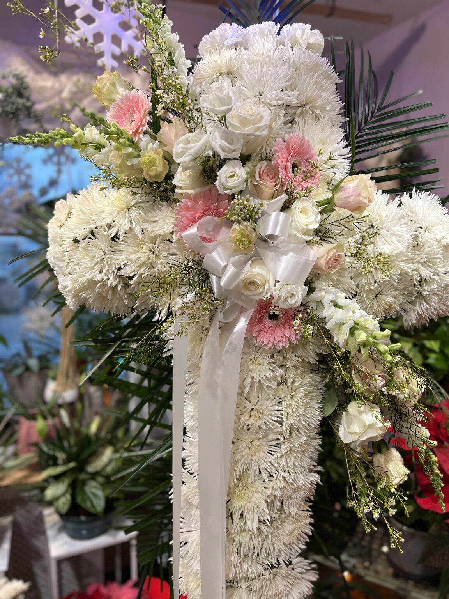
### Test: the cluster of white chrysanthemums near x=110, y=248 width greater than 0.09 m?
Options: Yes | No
Yes

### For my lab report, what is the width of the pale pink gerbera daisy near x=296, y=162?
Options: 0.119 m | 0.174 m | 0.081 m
0.081 m

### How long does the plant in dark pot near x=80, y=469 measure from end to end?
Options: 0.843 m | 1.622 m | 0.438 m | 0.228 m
0.438 m

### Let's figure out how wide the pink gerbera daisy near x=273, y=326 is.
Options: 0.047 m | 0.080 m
0.080 m

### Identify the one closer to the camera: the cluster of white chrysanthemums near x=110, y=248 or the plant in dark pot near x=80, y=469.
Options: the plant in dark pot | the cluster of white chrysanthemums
the cluster of white chrysanthemums

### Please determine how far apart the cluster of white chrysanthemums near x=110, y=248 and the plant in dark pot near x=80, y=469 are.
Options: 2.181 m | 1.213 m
1.213 m

